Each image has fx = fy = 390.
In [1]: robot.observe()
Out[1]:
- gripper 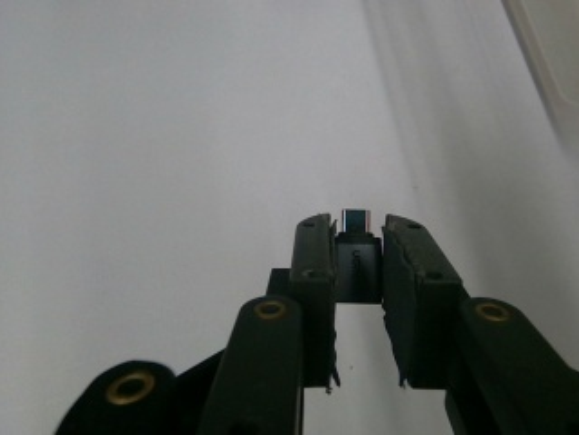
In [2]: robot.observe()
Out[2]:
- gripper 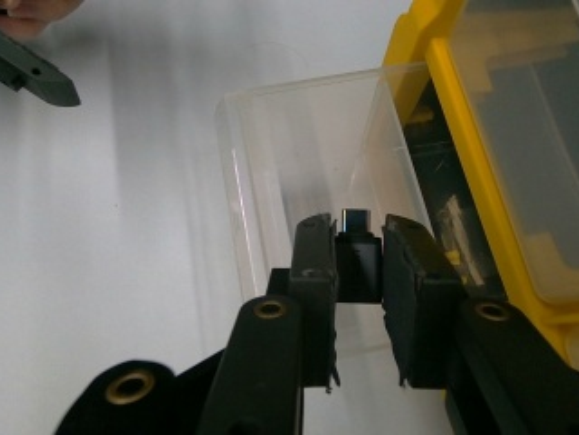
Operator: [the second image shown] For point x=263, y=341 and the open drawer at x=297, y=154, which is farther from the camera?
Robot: The open drawer at x=297, y=154
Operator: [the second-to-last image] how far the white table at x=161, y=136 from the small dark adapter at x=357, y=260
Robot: 0.119 m
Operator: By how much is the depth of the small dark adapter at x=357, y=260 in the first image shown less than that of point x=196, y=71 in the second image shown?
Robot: 0.216 m
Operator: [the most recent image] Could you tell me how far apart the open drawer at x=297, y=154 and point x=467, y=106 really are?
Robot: 0.101 m
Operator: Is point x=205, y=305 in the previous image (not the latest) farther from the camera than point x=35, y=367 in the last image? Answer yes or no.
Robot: No
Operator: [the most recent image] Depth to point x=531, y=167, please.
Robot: 0.125 m
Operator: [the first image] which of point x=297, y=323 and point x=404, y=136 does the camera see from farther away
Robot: Point x=404, y=136
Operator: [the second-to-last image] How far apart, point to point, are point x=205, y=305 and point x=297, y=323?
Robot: 0.095 m
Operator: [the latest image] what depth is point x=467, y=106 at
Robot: 0.150 m
